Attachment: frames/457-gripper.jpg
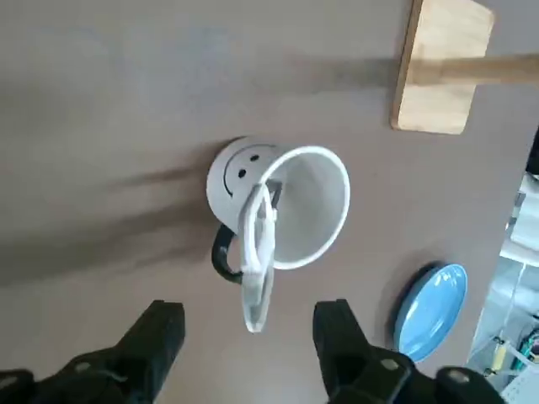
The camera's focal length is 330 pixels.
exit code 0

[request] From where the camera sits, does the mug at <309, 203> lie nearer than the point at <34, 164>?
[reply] nope
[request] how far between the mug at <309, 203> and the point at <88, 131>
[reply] roughly 0.182m
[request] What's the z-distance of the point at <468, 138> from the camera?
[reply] roughly 0.511m
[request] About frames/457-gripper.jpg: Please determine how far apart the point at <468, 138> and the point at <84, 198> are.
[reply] roughly 0.535m
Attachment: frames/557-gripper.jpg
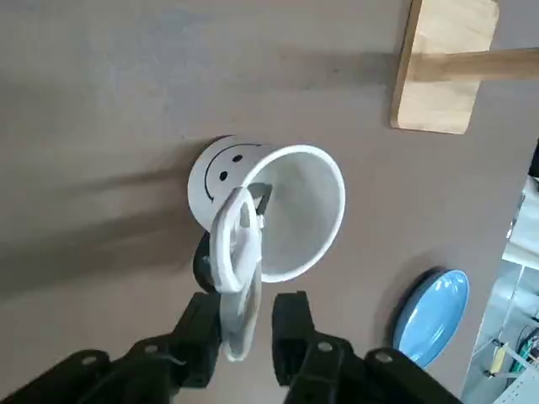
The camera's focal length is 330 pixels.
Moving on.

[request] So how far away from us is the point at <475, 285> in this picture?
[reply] roughly 0.670m
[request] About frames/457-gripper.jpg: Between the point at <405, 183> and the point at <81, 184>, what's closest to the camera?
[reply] the point at <81, 184>
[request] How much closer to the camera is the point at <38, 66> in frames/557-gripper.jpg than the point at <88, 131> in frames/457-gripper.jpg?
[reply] 0.038m
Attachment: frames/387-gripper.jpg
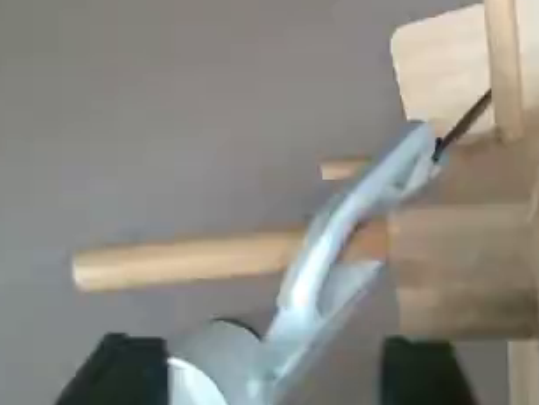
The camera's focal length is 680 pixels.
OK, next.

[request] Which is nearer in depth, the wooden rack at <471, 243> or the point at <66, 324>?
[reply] the wooden rack at <471, 243>
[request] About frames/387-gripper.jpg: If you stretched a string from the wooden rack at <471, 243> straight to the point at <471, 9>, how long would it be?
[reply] roughly 0.340m
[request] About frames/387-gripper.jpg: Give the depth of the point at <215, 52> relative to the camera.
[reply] roughly 0.505m
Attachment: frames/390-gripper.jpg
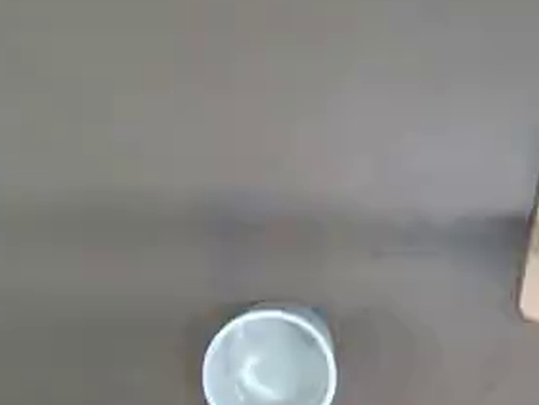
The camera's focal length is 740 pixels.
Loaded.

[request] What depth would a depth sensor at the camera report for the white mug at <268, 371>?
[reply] roughly 0.597m
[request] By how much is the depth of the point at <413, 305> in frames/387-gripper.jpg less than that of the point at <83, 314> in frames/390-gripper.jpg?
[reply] 0.507m
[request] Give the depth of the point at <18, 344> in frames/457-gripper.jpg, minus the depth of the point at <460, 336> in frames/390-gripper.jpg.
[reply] -0.350m
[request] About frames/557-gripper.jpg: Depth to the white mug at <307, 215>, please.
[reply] roughly 0.265m
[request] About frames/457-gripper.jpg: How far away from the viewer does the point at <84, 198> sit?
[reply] roughly 0.238m
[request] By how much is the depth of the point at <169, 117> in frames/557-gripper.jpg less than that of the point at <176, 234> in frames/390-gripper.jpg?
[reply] 0.380m
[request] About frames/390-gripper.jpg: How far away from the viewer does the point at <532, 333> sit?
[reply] roughly 0.585m
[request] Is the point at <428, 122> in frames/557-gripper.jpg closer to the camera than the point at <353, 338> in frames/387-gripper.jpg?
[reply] yep
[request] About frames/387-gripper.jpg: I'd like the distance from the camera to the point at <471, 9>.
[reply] roughly 0.415m
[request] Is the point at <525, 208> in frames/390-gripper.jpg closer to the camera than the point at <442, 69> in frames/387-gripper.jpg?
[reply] nope
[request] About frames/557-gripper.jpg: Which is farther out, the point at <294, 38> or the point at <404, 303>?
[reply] the point at <404, 303>
